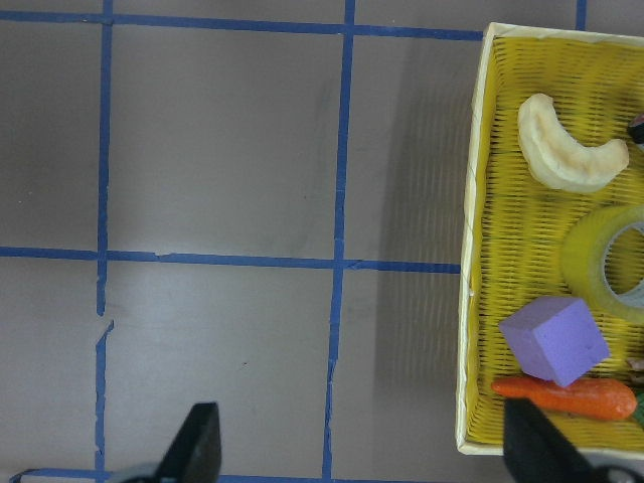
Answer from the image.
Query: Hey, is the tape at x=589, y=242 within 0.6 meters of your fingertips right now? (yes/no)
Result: Yes.
